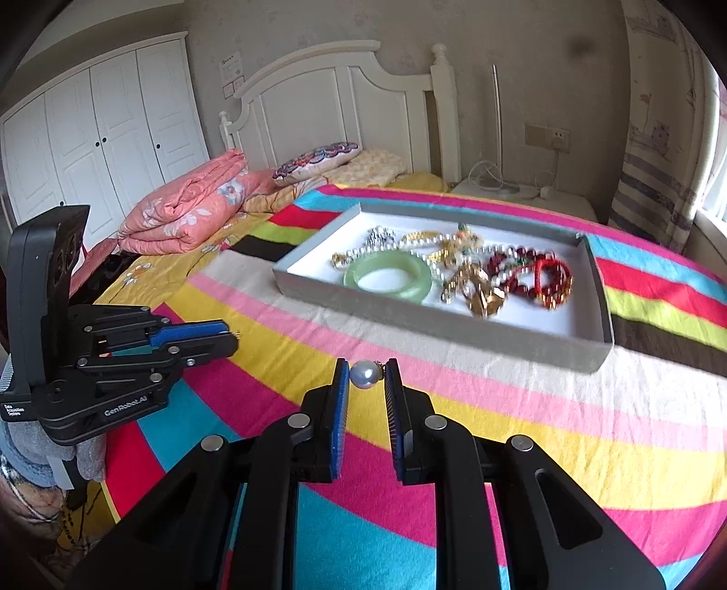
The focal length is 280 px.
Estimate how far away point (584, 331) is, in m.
0.170
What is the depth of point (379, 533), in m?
0.104
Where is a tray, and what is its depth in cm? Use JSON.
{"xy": [455, 334], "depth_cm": 18.6}
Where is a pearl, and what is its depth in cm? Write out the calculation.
Pixel: (365, 373)
Endpoints: (366, 360), (366, 389)
Size in pixels = 389 − 360 = 29 px
Real size ≈ 1.3 cm
Depth = focal length × real size ÷ size in pixels = 280 × 1.3 ÷ 29 = 12.6 cm
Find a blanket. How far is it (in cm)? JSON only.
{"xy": [545, 431], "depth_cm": 12.7}
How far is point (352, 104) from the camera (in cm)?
100.6
